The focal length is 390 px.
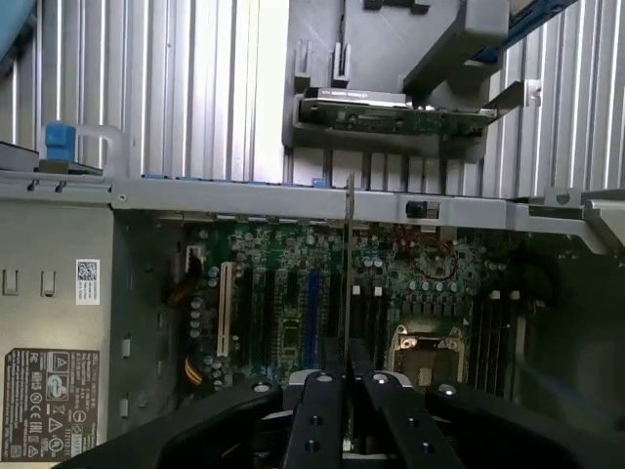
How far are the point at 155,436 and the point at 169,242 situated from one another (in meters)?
0.251

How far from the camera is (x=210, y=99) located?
37.2cm

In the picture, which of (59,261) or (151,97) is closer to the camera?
(59,261)

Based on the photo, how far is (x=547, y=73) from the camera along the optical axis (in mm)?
400

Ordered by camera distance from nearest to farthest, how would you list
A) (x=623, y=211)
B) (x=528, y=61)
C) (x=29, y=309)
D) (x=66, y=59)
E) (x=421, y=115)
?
(x=29, y=309) → (x=623, y=211) → (x=421, y=115) → (x=66, y=59) → (x=528, y=61)

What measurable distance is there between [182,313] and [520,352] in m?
0.334

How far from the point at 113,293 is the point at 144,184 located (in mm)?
66

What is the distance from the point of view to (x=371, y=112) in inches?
12.47

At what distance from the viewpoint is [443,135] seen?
0.354 metres

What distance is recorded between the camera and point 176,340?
0.344 metres

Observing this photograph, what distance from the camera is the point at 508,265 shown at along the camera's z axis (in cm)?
38.3

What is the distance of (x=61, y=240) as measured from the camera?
0.687ft

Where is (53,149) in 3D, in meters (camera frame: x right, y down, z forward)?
(-0.144, -0.050, 0.212)

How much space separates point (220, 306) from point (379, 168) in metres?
0.206

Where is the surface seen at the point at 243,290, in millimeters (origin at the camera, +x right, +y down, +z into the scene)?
(-64, 49, 365)

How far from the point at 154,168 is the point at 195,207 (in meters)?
0.188

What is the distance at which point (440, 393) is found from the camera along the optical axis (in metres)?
0.099

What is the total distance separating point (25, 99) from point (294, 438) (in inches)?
16.66

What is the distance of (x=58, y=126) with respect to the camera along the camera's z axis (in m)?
0.211

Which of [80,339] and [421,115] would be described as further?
[421,115]

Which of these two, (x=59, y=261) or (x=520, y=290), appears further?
(x=520, y=290)

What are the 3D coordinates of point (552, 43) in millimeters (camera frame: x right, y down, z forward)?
(253, -206, 399)

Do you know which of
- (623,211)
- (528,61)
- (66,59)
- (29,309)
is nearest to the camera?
(29,309)
